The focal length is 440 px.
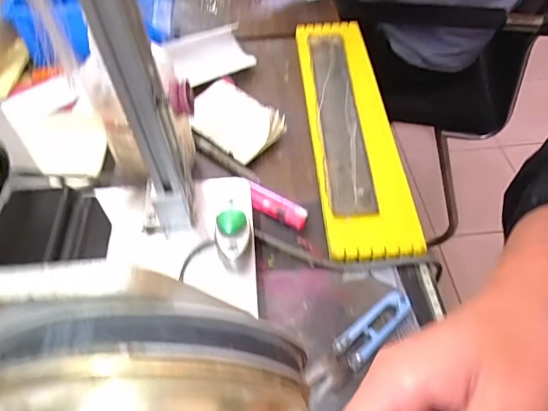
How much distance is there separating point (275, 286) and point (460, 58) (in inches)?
24.52

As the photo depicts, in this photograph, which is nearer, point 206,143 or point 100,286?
point 100,286

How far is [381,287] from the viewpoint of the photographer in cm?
36.4

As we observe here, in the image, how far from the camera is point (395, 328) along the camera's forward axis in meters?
0.337

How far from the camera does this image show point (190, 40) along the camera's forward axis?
0.507 metres

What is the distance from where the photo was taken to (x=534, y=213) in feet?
0.891

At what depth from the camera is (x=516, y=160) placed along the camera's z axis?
1.413 meters

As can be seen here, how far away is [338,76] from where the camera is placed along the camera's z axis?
0.517 metres

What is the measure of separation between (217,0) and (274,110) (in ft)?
0.854

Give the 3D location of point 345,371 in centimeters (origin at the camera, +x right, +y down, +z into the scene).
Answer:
(5.2, 12.0, 32.1)

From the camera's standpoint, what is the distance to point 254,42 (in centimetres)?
57.1

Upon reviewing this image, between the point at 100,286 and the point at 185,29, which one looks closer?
the point at 100,286

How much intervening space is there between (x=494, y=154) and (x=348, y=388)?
1.315 m

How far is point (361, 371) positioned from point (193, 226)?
7.02 inches

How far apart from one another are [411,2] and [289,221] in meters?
0.479

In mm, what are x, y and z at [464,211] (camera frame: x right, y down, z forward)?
(687, 20, 1601)

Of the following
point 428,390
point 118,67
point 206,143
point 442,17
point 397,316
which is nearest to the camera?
point 428,390

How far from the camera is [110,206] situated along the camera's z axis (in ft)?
1.315

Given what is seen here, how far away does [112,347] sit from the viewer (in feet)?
0.411

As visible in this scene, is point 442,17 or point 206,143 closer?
point 206,143

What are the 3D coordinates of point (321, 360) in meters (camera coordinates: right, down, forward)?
(0.034, 0.113, 0.323)

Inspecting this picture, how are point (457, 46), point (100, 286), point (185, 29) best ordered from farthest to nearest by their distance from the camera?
1. point (457, 46)
2. point (185, 29)
3. point (100, 286)

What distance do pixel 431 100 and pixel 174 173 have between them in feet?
2.057
